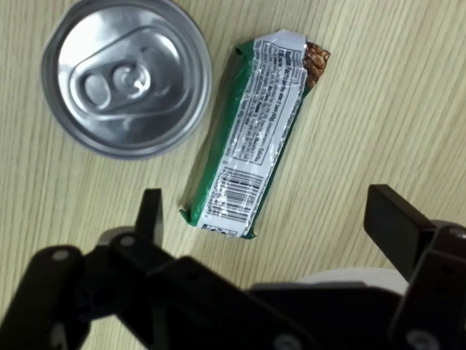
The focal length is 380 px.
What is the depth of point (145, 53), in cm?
11.8
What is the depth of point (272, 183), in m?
0.25
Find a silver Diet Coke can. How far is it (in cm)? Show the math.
Pixel: (126, 64)
Opposite edges: (53, 33), (203, 113)
Apparent size = √((203 − 53)² + (113 − 33)²) = 170 px
Physical size ≈ 5.3 cm
Depth = focal length × physical size ÷ apparent size = 380 × 5.3 ÷ 170 = 11.8 cm
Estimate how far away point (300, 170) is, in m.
0.25
